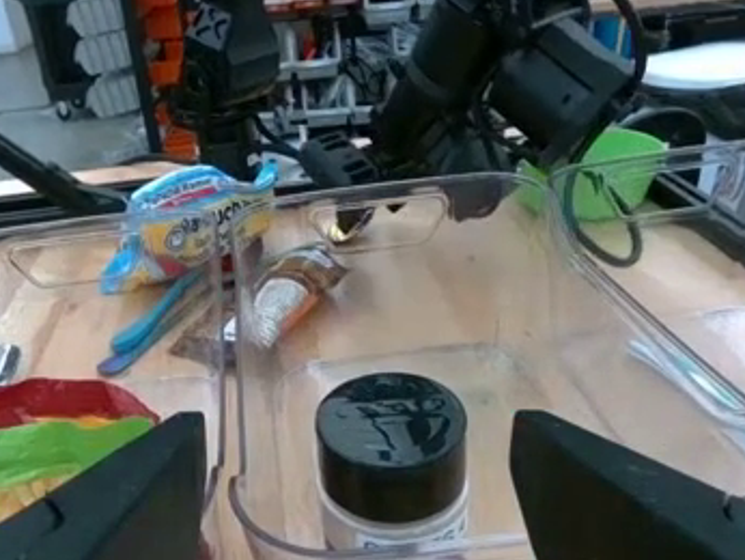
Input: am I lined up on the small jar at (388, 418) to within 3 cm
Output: No.
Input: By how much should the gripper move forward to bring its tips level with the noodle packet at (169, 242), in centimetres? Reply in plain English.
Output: Along the gripper's pointing direction, the noodle packet at (169, 242) lies ahead of the fingertips by 39.5 cm.
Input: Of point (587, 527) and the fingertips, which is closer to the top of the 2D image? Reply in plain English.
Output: The fingertips are nearer the top of the 2D image than point (587, 527).
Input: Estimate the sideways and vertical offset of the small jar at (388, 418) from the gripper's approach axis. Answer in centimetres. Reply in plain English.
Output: The sideways and vertical offset from the gripper's axis to the small jar at (388, 418) is 1.8 cm right and 4.4 cm down.
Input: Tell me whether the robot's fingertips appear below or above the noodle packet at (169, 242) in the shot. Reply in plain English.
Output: The robot's fingertips appear below the noodle packet at (169, 242) in the shot.
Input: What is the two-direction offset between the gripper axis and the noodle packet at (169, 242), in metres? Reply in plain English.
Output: To center the noodle packet at (169, 242) on the tool axis, the gripper moves 0.098 m left and 0.070 m down.
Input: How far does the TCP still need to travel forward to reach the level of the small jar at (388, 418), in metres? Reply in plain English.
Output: Along the gripper's pointing direction, the small jar at (388, 418) lies ahead of the fingertips by 0.085 m.
